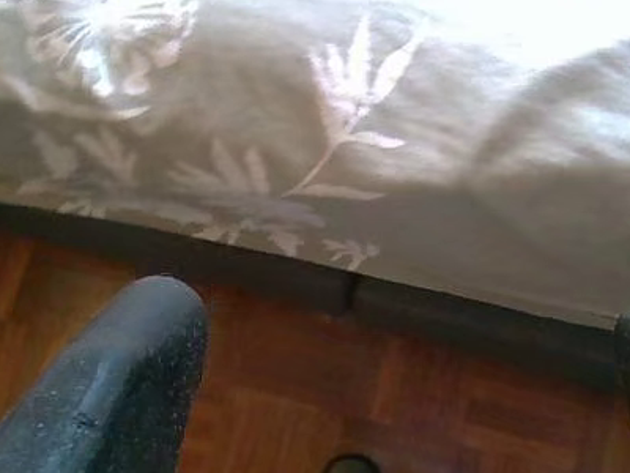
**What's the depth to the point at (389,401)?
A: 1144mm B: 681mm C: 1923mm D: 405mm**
B

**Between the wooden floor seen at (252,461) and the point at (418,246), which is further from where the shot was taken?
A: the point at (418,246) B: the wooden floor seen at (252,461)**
B

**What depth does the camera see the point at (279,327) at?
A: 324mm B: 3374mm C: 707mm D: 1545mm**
C

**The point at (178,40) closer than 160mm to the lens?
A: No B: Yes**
A

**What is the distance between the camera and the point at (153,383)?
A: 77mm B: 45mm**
A

